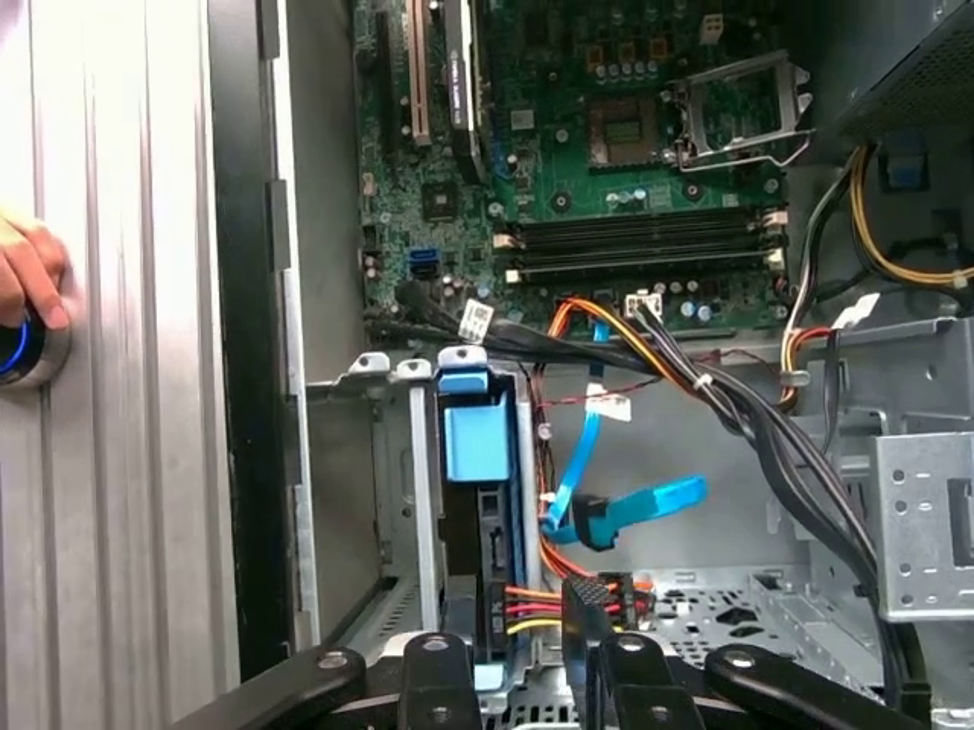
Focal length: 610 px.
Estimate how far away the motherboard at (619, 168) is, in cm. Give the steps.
Real size ≈ 24.7 cm
Edge pixels: (361, 168), (783, 168)
Apparent size = 783 - 361 = 422 px
Depth = focal length × real size / apparent size = 610 × 24.7 / 422 = 35.7 cm
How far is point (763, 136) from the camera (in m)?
0.324
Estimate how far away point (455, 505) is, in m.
0.222
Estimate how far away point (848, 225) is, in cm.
34.0
